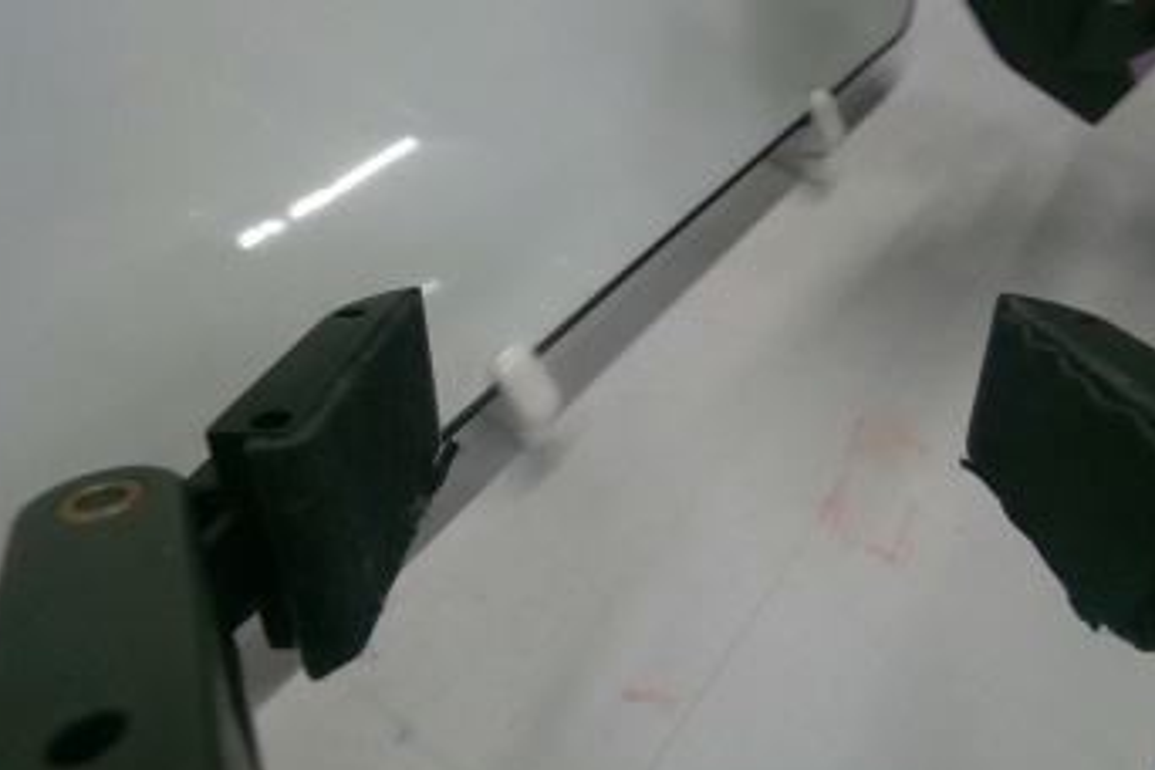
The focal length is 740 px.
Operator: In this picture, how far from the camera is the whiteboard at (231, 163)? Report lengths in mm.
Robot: 144 mm
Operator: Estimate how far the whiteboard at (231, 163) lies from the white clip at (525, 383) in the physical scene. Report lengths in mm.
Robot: 80 mm
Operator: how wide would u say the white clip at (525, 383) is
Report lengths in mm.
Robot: 14 mm
